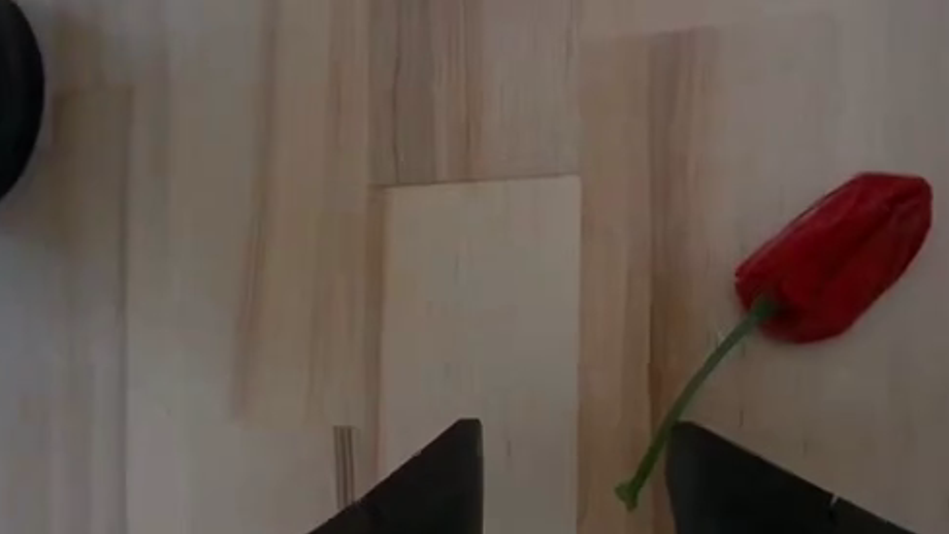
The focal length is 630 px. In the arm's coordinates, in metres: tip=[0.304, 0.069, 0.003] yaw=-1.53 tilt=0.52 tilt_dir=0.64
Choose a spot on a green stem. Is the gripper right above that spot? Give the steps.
Green stem: at (697, 383)
Spot straight below the gripper: (591, 449)
Gap right in the image ~ 0.020 m
Gap up in the image ~ 0.012 m
Image right, in the arm's axes = (cos(yaw), sin(yaw)) = (cos(-1.53), sin(-1.53)) = (0.041, -0.999)
Image up, in the arm's axes = (-sin(yaw), cos(yaw)) = (0.999, 0.041)
Move = gap right * image right + gap up * image up = 0.020 * (0.041, -0.999) + 0.012 * (0.999, 0.041) = (0.013, -0.019) m
Goal = tip + move = (0.304, 0.069) + (0.013, -0.019) = (0.317, 0.050) m
Length of the move = sqrt(0.013**2 + (-0.019)**2) = 0.023 m
Lined up (within 0.02 m)? 0.023 >= 0.02, so no
